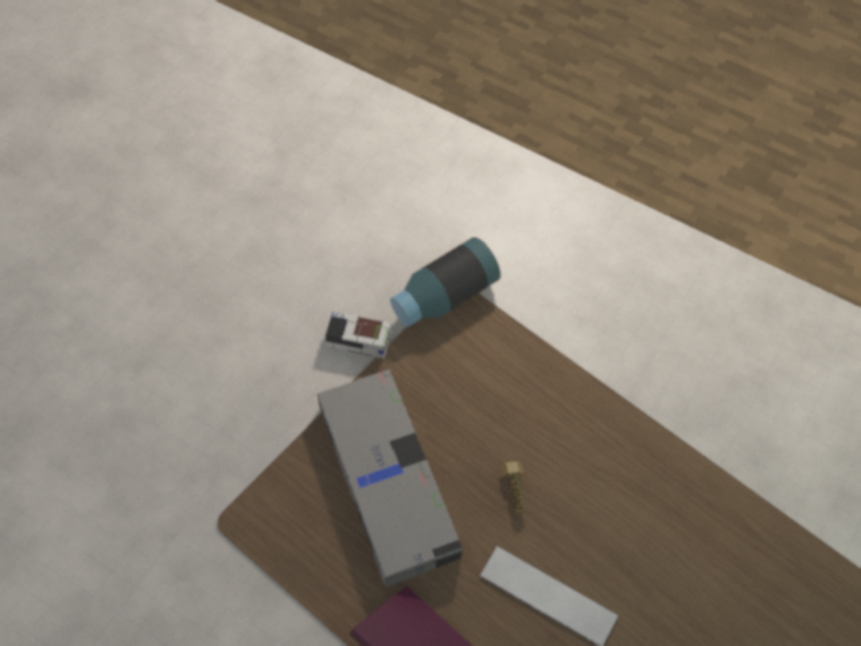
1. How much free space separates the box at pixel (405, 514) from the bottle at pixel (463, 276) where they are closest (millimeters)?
50 mm
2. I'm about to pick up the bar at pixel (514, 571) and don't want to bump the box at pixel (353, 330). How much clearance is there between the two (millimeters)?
197 mm
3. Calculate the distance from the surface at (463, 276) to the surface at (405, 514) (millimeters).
221 mm
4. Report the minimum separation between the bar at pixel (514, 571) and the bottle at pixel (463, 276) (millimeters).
209 mm
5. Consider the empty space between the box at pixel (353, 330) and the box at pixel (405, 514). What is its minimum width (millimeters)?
24 mm
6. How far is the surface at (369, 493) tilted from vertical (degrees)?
90 degrees
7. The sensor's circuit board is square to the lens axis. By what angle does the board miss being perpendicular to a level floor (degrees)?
60 degrees
